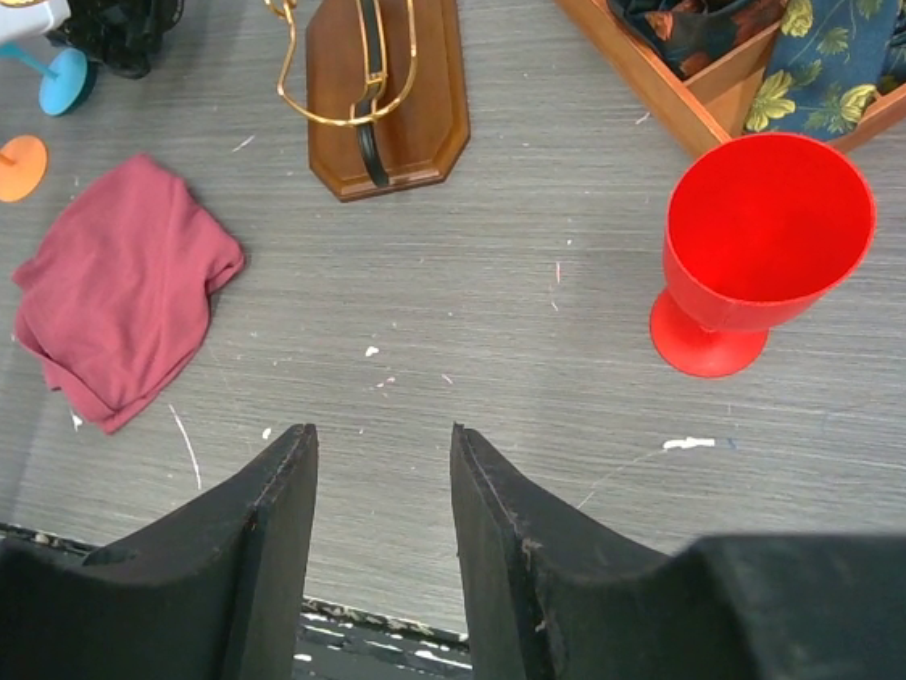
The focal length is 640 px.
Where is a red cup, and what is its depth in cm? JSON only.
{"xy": [774, 211], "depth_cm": 32.8}
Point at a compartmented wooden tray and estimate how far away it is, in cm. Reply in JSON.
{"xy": [702, 108], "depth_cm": 41.8}
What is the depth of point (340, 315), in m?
0.51
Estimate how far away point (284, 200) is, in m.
0.55
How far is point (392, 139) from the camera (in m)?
0.52
